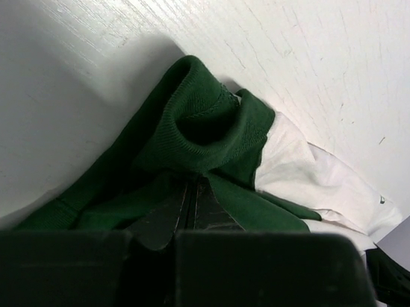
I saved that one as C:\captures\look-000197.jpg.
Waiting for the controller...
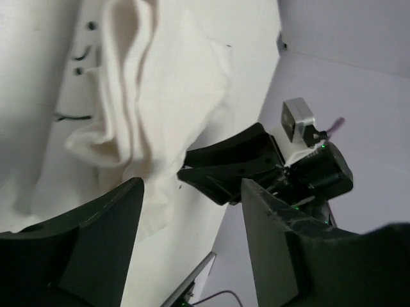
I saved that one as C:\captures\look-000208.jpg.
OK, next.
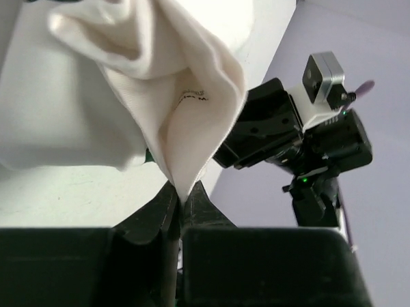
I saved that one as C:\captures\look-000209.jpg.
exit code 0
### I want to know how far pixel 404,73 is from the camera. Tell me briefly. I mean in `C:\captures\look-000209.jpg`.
Its depth is about 27.8 inches.

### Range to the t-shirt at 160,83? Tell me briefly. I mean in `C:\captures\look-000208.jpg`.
About 6.4 inches.

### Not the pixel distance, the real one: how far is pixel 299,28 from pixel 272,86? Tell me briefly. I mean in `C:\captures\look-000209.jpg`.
~22.2 inches

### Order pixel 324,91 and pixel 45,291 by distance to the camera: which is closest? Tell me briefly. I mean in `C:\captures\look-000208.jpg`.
Pixel 45,291 is closer to the camera.

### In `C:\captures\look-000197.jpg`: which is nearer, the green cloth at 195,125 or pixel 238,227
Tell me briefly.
The nearer one is pixel 238,227.

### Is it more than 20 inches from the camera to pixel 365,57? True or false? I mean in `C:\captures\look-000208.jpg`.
true

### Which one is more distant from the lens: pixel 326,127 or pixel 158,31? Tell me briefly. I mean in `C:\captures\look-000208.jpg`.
My answer is pixel 326,127.

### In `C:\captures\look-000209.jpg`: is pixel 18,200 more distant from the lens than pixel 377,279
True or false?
false

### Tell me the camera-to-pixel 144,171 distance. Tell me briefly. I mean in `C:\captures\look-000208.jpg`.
Its depth is about 6.3 inches.

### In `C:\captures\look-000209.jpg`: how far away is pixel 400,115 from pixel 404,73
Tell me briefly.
4.2 inches

